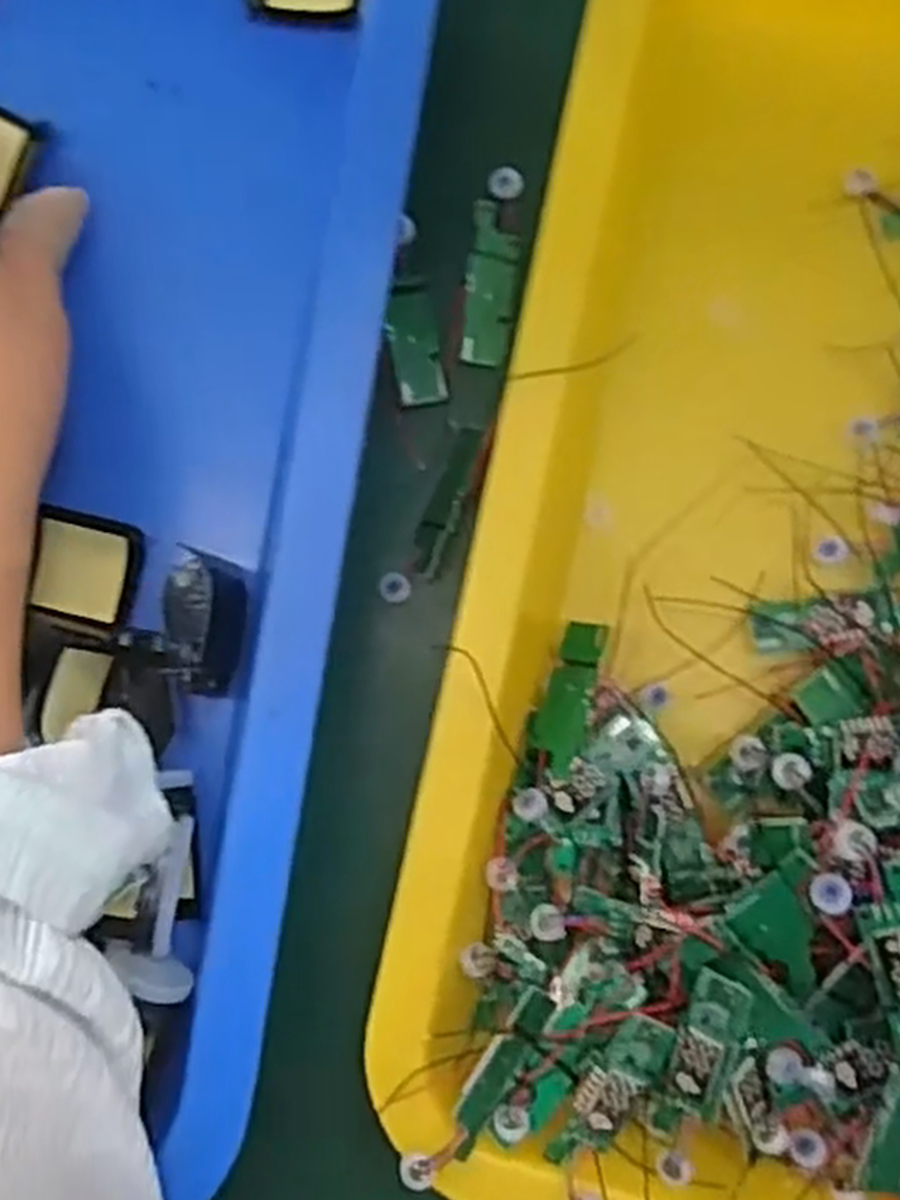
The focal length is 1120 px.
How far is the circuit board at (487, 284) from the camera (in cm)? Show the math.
Opposite edges: (501, 206), (480, 369)
Actual size ≈ 4.4 cm
Size in pixels = √((501 − 480)² + (369 − 206)²) = 164 px
Distance from the camera = focal length × actual size ÷ size in pixels = 1120 × 4.4 ÷ 164 = 30.0 cm
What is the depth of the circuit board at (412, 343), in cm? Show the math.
Opposite edges: (407, 278), (421, 408)
Actual size ≈ 3.5 cm
Size in pixels = √((421 − 407)² + (408 − 278)²) = 131 px
Distance from the camera = focal length × actual size ÷ size in pixels = 1120 × 3.5 ÷ 131 = 29.9 cm
